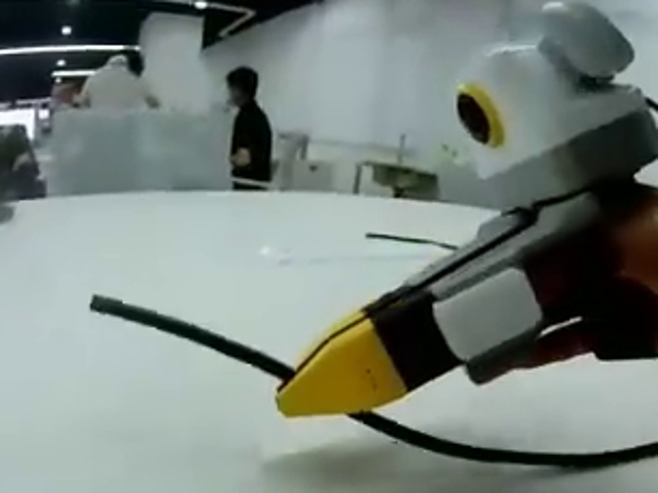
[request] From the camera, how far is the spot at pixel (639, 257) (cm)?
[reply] 12.6 centimetres
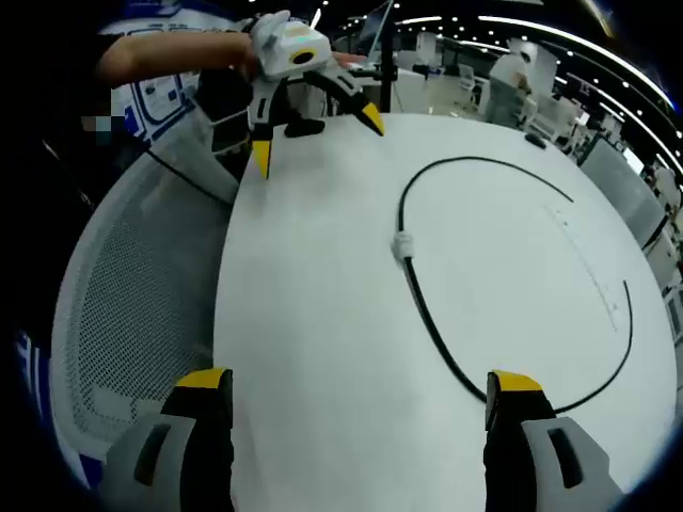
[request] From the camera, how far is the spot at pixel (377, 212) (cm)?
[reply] 30.1 centimetres
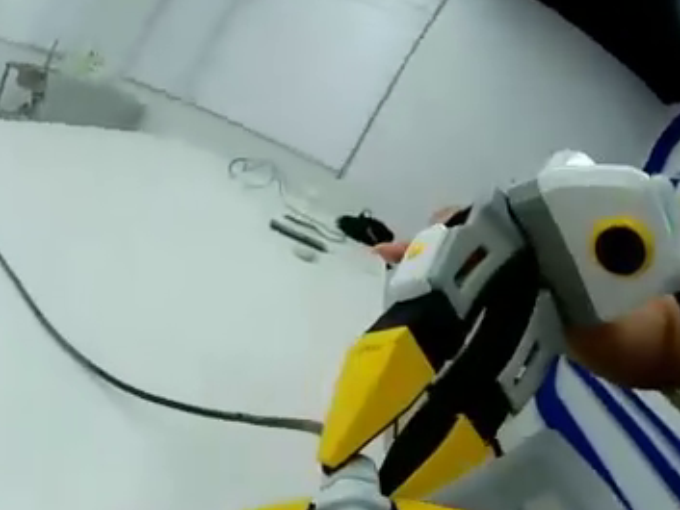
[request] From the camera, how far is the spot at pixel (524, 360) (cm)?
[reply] 16.1 centimetres
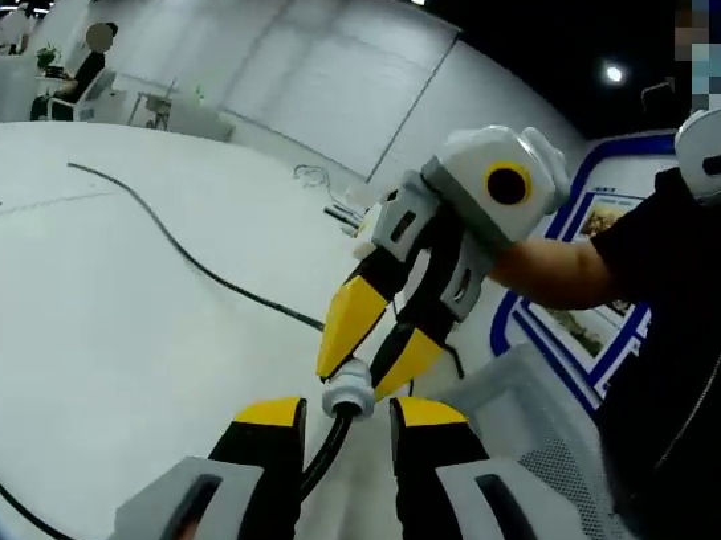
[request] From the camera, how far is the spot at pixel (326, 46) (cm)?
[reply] 194.2 centimetres
